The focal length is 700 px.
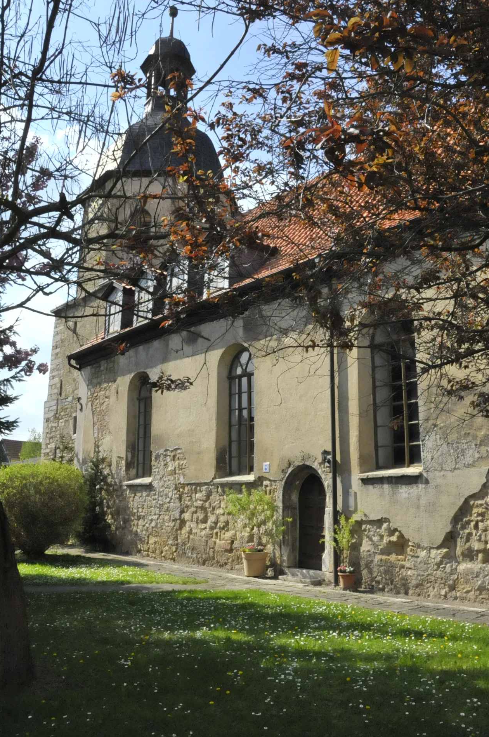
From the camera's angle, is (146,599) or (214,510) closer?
(146,599)

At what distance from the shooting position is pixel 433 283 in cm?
584

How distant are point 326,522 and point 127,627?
4.96 metres

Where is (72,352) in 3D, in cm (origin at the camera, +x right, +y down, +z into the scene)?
(-568, -54, 2318)

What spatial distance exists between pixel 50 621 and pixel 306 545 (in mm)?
5816

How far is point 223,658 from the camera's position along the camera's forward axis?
6207mm

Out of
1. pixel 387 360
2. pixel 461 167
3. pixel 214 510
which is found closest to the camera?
pixel 461 167

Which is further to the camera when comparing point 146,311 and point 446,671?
point 146,311

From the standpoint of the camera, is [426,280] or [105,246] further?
[105,246]

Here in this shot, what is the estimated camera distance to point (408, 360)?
20.6 ft

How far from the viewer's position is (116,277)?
6.51 meters

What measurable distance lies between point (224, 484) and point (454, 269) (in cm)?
910

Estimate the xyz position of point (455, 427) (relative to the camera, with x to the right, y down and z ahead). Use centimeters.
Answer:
(298, 84, 986)

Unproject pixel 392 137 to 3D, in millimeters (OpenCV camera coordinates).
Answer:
(842, -1317, 3958)

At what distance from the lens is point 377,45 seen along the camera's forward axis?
350cm

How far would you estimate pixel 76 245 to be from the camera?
597cm

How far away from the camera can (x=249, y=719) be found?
184 inches

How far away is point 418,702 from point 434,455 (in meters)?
5.64

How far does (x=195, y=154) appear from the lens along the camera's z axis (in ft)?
20.6

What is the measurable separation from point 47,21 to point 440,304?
6.42 meters

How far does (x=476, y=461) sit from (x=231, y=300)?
5.29 metres

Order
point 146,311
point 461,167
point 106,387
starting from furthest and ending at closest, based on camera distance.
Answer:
point 106,387, point 146,311, point 461,167

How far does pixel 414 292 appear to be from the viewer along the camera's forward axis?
28.5ft
